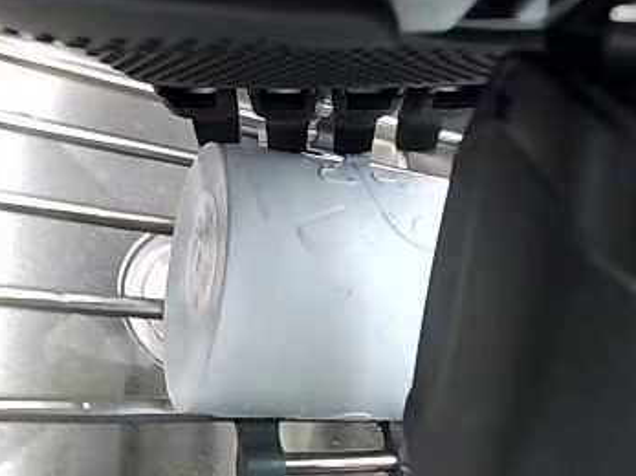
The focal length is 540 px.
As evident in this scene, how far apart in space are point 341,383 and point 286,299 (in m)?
0.02

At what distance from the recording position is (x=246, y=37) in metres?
0.06

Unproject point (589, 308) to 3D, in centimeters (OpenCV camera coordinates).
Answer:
(2.3, 0.6, 4.7)

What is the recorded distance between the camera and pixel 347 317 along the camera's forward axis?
12.4 centimetres

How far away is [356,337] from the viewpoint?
12.5 centimetres

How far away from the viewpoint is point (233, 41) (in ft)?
0.21

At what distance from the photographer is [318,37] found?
61mm

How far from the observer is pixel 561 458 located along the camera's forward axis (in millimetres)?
53

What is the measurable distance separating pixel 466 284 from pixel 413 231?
0.07 meters

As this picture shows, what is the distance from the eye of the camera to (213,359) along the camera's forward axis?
122mm

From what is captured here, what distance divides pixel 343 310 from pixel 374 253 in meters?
0.01

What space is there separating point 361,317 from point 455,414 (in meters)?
0.06

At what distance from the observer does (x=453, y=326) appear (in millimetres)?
64

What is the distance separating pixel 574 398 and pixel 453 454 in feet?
0.06

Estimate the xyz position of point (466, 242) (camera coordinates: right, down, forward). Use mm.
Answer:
(17, 0, 61)

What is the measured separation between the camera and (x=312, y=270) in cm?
12.2

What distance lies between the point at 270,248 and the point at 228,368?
0.03 metres

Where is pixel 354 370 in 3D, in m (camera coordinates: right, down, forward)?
(0.008, 0.031, 0.127)
